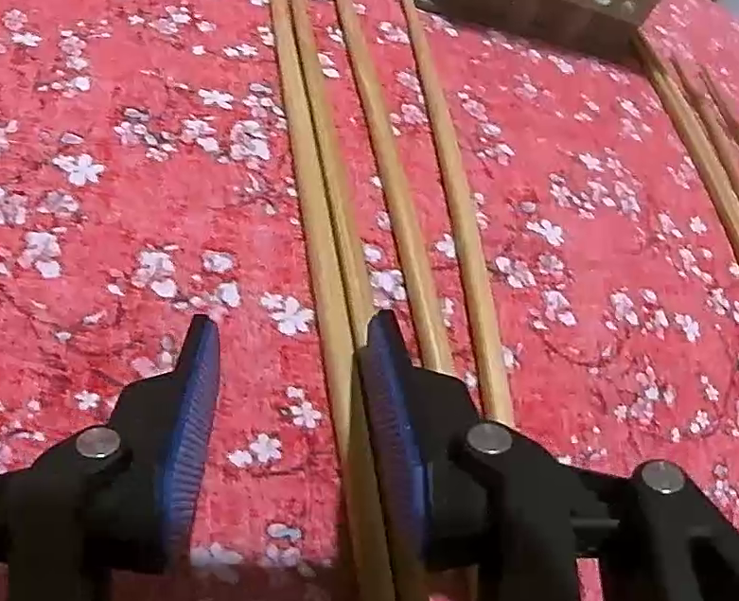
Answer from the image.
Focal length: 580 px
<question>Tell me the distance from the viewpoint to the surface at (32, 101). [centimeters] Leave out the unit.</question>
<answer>14.3</answer>
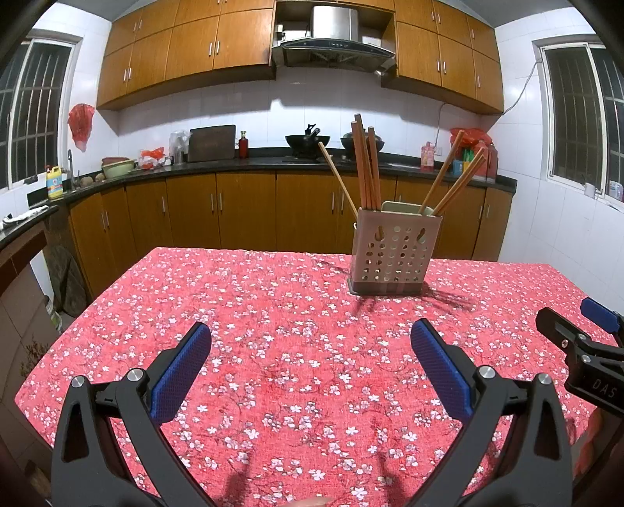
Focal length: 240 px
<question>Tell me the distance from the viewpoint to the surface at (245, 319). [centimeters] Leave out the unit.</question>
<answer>31.5</answer>
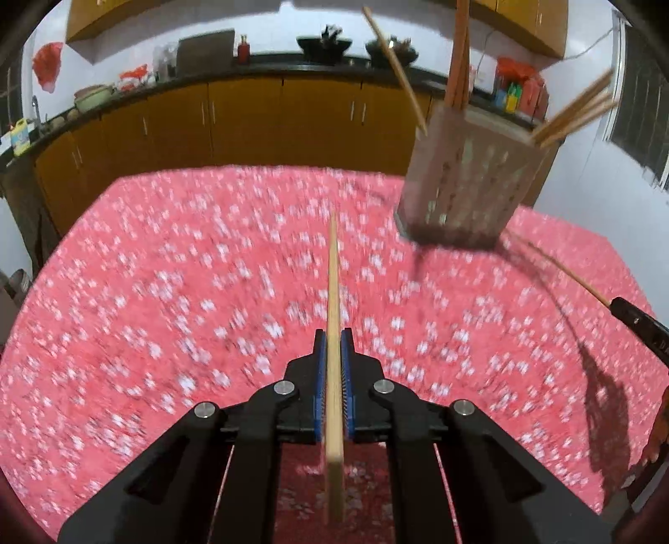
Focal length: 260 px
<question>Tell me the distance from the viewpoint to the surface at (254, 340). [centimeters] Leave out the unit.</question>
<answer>16.7</answer>
